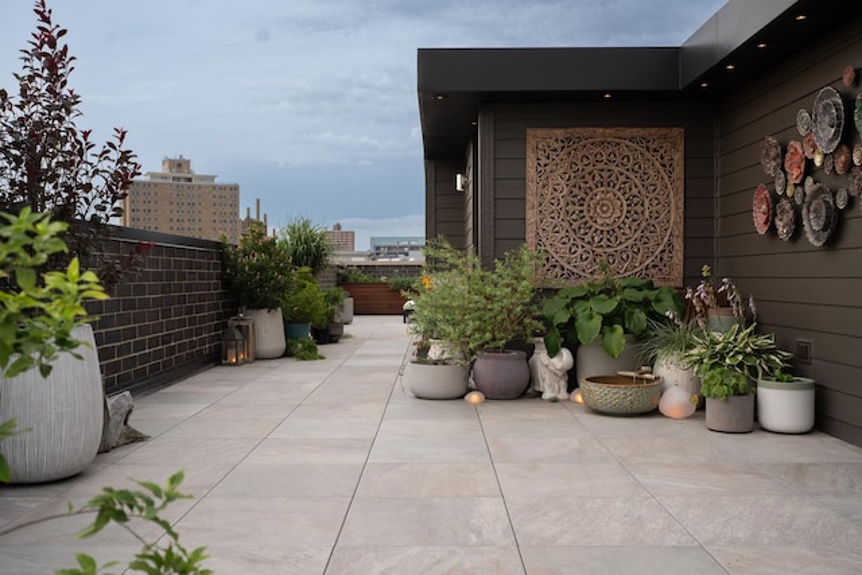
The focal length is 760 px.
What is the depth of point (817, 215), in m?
4.539
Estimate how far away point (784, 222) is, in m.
4.955
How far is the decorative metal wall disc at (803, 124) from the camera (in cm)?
475.4
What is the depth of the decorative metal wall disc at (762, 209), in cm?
530.5
